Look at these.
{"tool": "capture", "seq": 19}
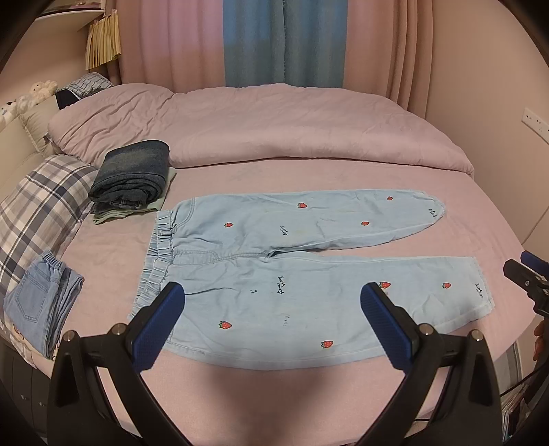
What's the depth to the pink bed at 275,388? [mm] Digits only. 213
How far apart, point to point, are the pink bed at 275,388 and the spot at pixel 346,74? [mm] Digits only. 1501
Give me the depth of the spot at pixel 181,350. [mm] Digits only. 239
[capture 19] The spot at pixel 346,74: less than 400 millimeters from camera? No.
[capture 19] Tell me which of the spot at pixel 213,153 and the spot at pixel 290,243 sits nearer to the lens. spot at pixel 290,243
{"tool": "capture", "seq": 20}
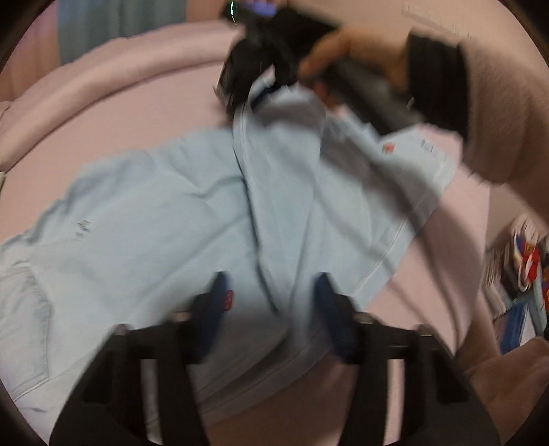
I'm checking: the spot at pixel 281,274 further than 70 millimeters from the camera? Yes.
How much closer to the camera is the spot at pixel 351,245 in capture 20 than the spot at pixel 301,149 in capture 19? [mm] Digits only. 450
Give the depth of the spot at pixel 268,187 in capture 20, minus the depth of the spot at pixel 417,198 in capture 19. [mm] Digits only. -285
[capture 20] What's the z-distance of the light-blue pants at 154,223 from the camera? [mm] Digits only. 125
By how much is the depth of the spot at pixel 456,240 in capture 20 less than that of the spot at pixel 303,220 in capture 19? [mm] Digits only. 225
